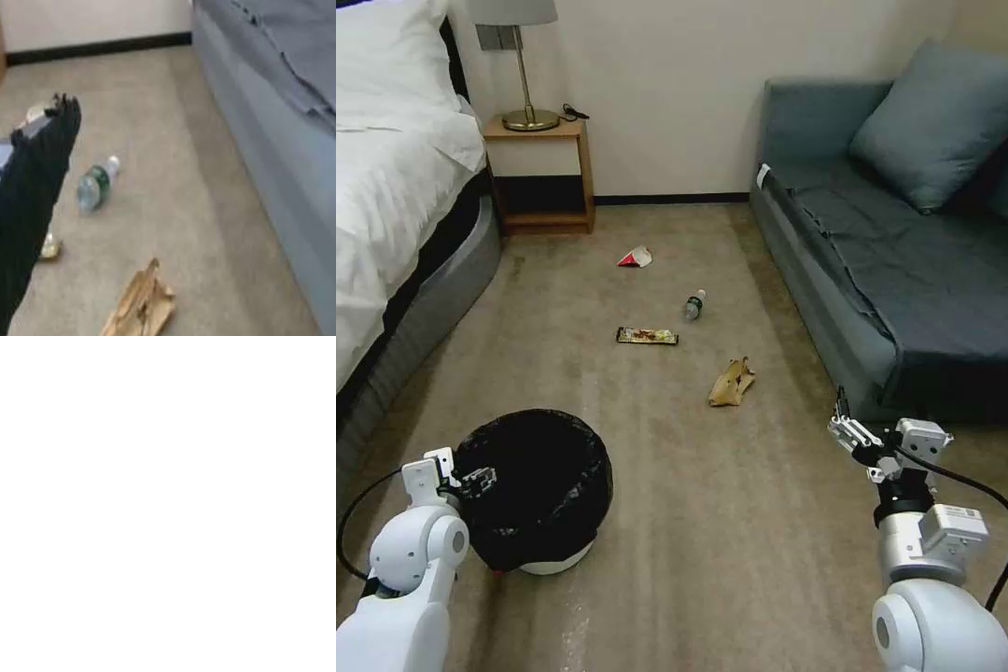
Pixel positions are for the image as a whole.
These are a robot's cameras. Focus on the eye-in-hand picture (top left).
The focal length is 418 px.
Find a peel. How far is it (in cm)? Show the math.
Position in the image: (136, 322)
Edges: (111, 314), (159, 335)
Apparent size = sqrt((159 - 111)^2 + (335 - 314)^2) = 52 px
Real size ≈ 8.6 cm
Distance = focal length * real size / apparent size = 418 * 8.6 / 52 = 69.1 cm
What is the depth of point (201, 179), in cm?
111.0
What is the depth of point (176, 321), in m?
0.757
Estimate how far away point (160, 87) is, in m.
1.593
